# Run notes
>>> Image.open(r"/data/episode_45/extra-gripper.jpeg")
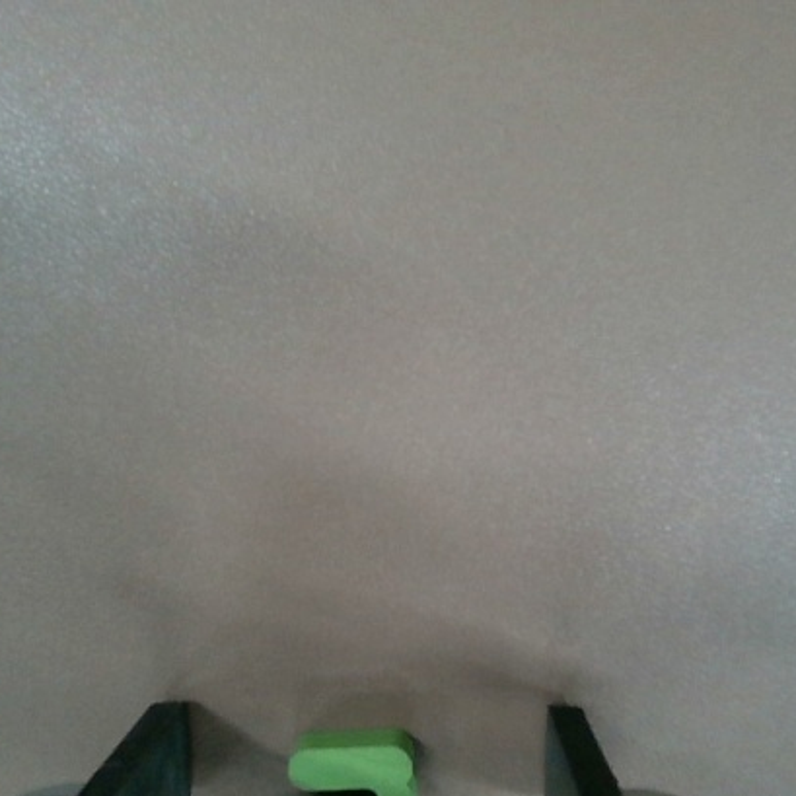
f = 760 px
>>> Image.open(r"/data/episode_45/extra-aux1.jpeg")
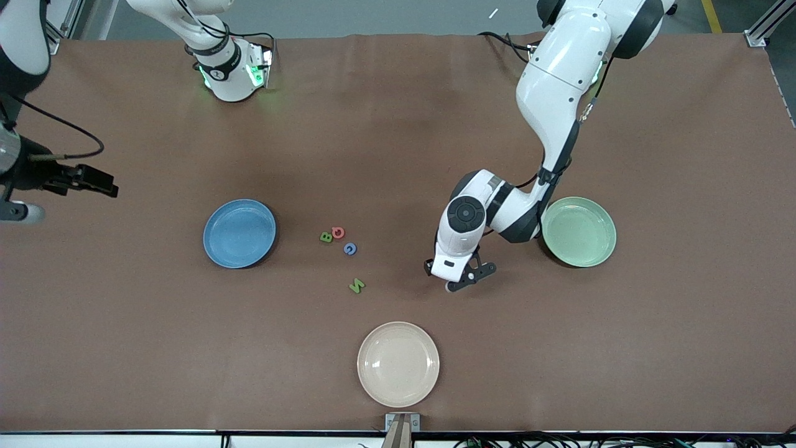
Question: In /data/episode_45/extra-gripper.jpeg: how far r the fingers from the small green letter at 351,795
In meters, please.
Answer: About 0.013 m from the small green letter at 351,795.

